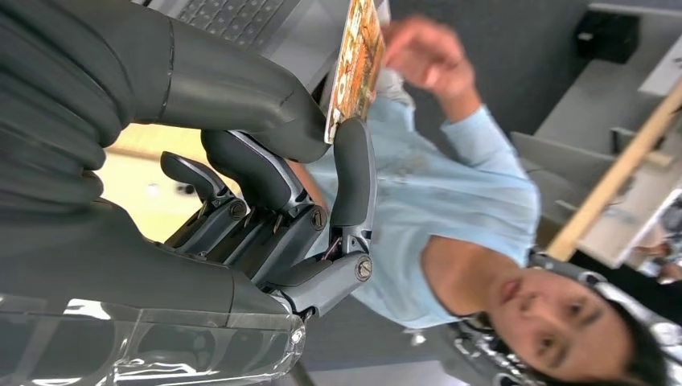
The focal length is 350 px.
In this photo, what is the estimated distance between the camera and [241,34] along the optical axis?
473 mm

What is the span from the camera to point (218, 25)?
45.1 cm

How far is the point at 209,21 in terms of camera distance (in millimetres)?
443

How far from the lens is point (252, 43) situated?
48.9 cm

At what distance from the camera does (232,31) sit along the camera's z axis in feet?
1.525

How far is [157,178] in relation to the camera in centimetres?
46.0

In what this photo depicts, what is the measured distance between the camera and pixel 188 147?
0.496 m

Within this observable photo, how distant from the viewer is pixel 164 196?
1.569ft
